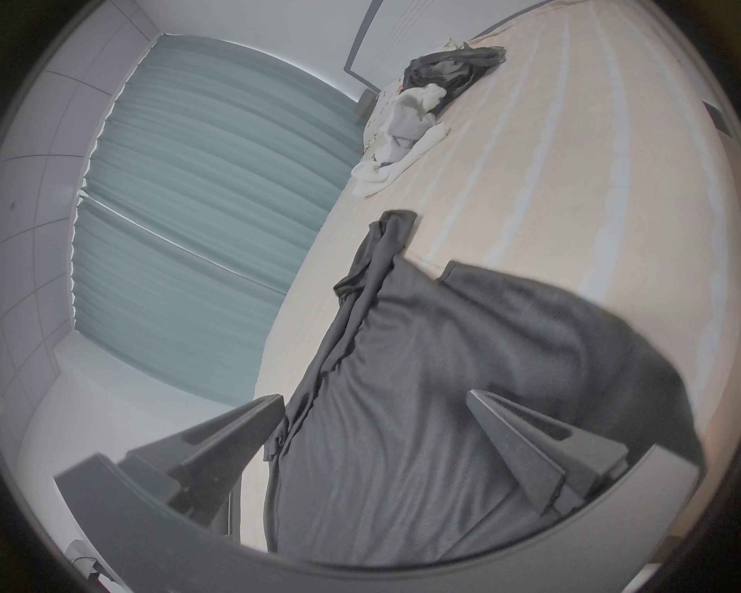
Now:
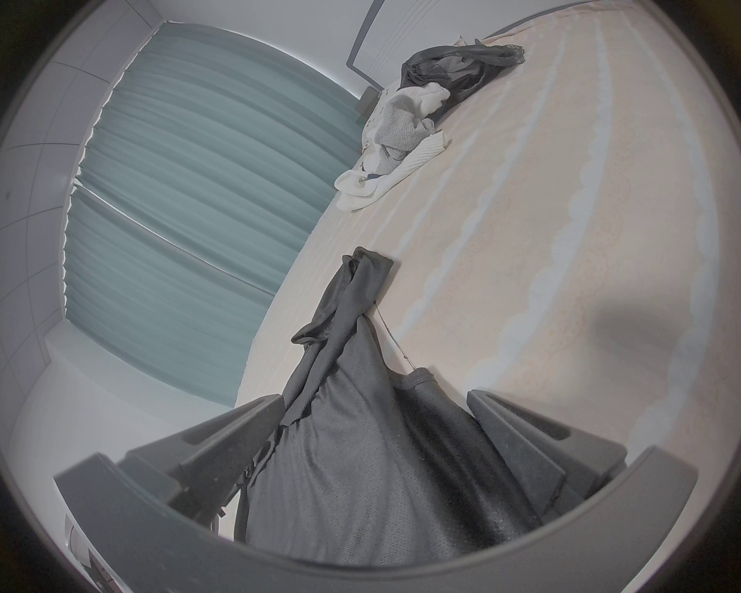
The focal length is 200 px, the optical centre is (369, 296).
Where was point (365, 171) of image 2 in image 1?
[377, 161]
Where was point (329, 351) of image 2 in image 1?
[369, 289]
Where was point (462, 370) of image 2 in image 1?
[481, 255]
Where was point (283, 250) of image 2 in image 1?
[291, 249]
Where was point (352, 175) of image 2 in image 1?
[366, 165]
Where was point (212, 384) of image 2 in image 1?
[225, 387]
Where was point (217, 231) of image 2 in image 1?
[227, 234]
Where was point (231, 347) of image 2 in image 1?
[243, 348]
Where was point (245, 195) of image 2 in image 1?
[253, 197]
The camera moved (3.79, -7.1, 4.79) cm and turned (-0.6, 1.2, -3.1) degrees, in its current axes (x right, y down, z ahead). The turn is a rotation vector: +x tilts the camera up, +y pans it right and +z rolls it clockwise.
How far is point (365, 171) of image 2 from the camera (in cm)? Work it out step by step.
Match in image 1: (377, 161)
Lens distortion: too large to triangulate
Depth by eye: about 39.6 cm
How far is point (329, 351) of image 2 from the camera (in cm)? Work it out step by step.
Match in image 1: (369, 289)
Lens distortion: small
With the camera's turn undone = (369, 289) rotated by (0.6, -1.2, 3.1) degrees = (365, 287)
Disparity in y = 287 - 351 = -64 px
Pixels from centre = 287 - 296 = -9 px
Depth = (focal length * move down - pixels from centre * move ahead) / disparity = (200 * (-7.1) - (-9) * 4.79) / (-64) = (-1420 - (-43.11)) / (-64) = -1376.89 / (-64) = 21.5 cm
